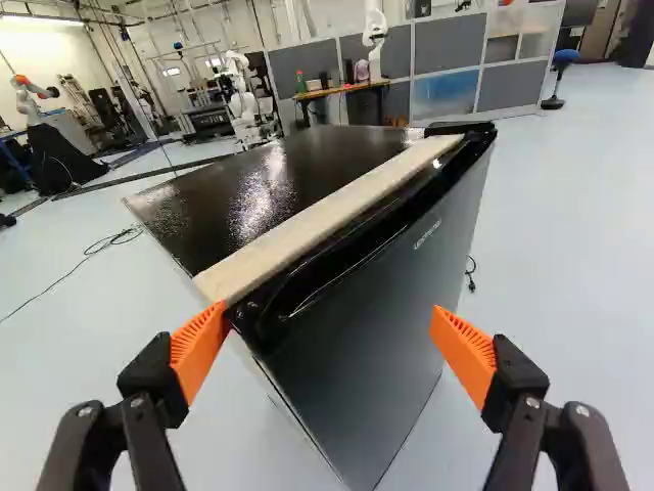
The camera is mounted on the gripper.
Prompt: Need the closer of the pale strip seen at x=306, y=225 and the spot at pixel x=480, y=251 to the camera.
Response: The pale strip seen at x=306, y=225.

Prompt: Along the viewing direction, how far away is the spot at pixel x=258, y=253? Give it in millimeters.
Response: 215 mm.

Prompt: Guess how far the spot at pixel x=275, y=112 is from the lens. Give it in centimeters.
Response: 283.8 cm.

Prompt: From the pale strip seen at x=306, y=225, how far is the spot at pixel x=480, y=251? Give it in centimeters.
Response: 139.7 cm.

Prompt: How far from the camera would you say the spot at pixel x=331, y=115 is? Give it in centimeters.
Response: 324.5 cm.

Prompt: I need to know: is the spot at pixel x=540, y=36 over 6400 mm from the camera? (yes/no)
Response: No.

